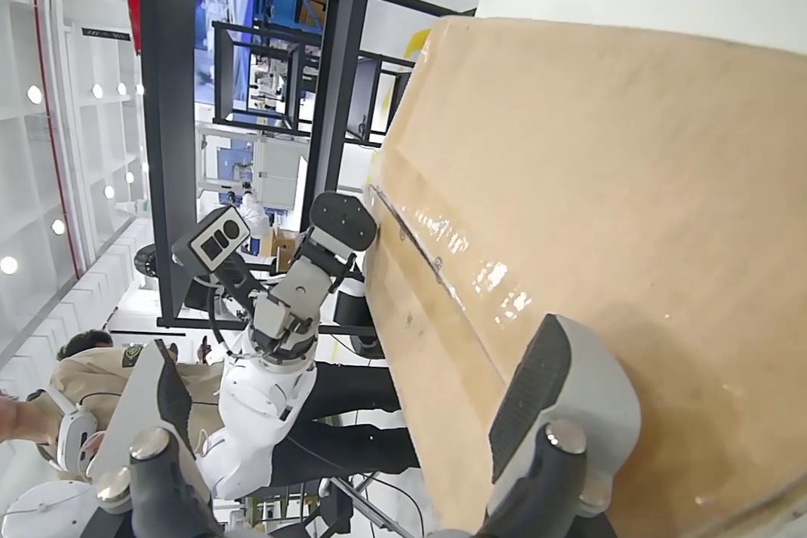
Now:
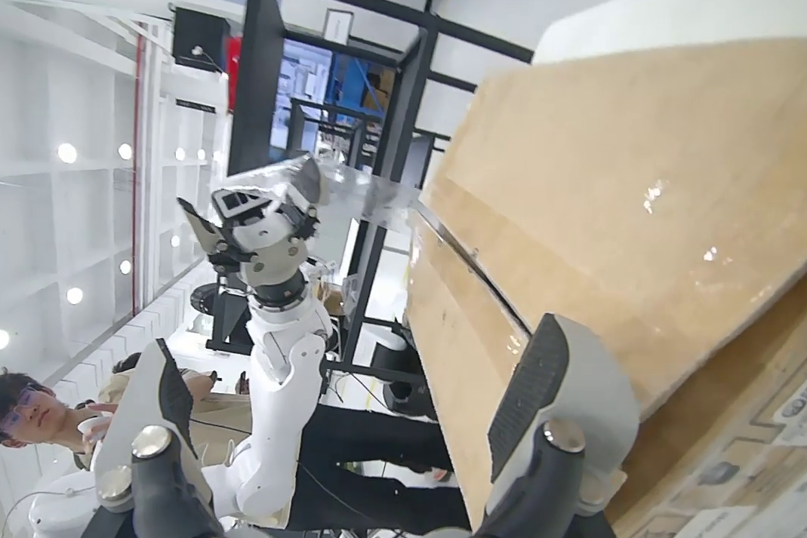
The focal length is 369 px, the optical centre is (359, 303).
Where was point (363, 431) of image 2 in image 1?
[336, 389]
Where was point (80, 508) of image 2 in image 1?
[57, 523]
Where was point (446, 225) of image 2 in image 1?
[401, 214]
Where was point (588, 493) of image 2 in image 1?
on the gripper
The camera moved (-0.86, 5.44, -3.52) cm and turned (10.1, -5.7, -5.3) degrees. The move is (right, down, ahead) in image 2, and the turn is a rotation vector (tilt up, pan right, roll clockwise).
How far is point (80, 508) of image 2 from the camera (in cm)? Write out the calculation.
In image 1: (57, 523)
Lens distortion: small
Without the rotation = (57, 523) rotated by (-10.1, 5.7, 5.3) degrees = (61, 569)
Disparity in y = 569 - 508 = 61 px
Pixels from centre = 569 - 303 = 266 px
Depth = (focal length × move down - pixels from centre × move ahead) / disparity = (369 × 5.44 - 266 × (-3.52)) / 61 = (2007.36 - (-936.32)) / 61 = 2943.68 / 61 = 48.3 cm
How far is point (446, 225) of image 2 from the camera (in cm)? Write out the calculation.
In image 1: (401, 214)
Lens distortion: small
Without the rotation = (401, 214) rotated by (-10.1, 5.7, 5.3) degrees = (442, 286)
Disparity in y = 286 - 225 = 61 px
Pixels from centre = 286 - 303 = -17 px
Depth = (focal length × move down - pixels from centre × move ahead) / disparity = (369 × 5.44 - (-17) × (-3.52)) / 61 = (2007.36 - 59.84) / 61 = 1947.52 / 61 = 31.9 cm
